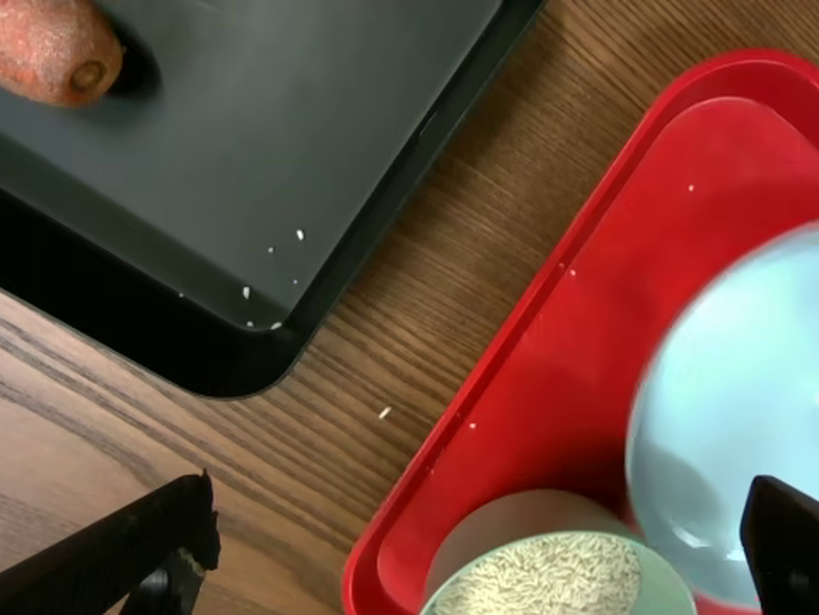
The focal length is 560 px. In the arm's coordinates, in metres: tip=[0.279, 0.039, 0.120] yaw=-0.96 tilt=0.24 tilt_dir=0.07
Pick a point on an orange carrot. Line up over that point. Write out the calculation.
Orange carrot: at (40, 43)
Going straight down, the gripper lands at: (438, 311)
Gap right in the image ≈ -0.110 m
Gap up in the image ≈ 0.088 m
Image right, in the arm's axes = (cos(yaw), sin(yaw)) = (cos(-0.96), sin(-0.96)) = (0.574, -0.819)
Image up, in the arm's axes = (-sin(yaw), cos(yaw)) = (0.819, 0.574)
Move = gap right × image right + gap up × image up = -0.110 × (0.574, -0.819) + 0.088 × (0.819, 0.574) = (0.009, 0.141) m
New position = tip + move = (0.279, 0.039) + (0.009, 0.141) = (0.288, 0.180) m
Length of the move = √(0.009² + 0.141²) = 0.141 m
Lined up before the move (within 0.02 m)? 0.141 ≥ 0.02, so no
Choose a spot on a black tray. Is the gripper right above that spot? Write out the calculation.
Black tray: at (277, 154)
Going straight down, the gripper lands at: (438, 311)
Gap right in the image ≈ -0.057 m
Gap up in the image ≈ 0.060 m
Image right, in the arm's axes = (cos(yaw), sin(yaw)) = (cos(-0.96), sin(-0.96)) = (0.574, -0.819)
Image up, in the arm's axes = (-sin(yaw), cos(yaw)) = (0.819, 0.574)
Move = gap right × image right + gap up × image up = -0.057 × (0.574, -0.819) + 0.060 × (0.819, 0.574) = (0.016, 0.081) m
New position = tip + move = (0.279, 0.039) + (0.016, 0.081) = (0.295, 0.120) m
Length of the move = √(0.016² + 0.081²) = 0.083 m
Lined up (within 0.02 m)? 0.083 ≥ 0.02, so no
